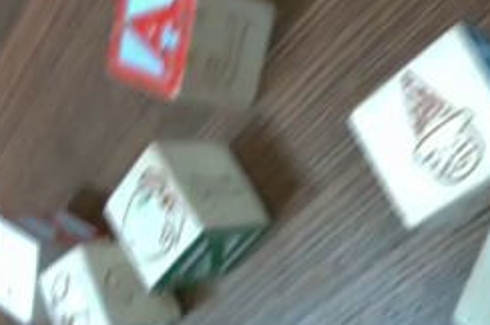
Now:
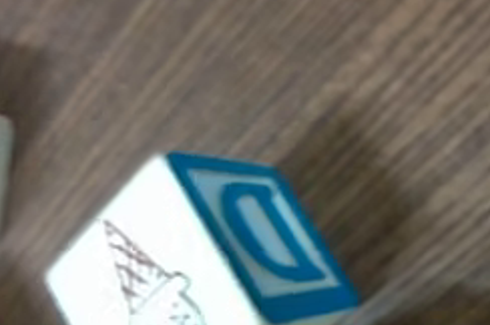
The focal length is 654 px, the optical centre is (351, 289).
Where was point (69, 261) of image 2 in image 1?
[373, 101]
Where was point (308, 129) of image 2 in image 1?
out of view
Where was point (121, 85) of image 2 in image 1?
out of view
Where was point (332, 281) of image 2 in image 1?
out of view
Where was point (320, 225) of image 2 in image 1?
out of view
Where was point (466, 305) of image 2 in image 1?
out of view
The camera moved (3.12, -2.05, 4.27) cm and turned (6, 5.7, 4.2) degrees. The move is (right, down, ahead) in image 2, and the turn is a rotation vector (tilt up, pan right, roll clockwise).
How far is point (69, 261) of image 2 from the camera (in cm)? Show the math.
Match in image 1: (373, 101)
Lens distortion: small
Without the rotation = (373, 101) rotated by (-6, -5.7, -4.2) degrees = (297, 174)
Disparity in x = 297 - 69 = 228 px
Pixels from centre = 297 - 351 = -54 px
Depth = (focal length * move right - pixels from centre * move ahead) / disparity = (654 * 3.12 - (-54) * 4.27) / 228 = (2040.48 - (-230.58)) / 228 = 2271.06 / 228 = 10.0 cm
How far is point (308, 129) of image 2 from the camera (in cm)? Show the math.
Match in image 1: out of view, so can't triangulate
Depth: about 11.5 cm
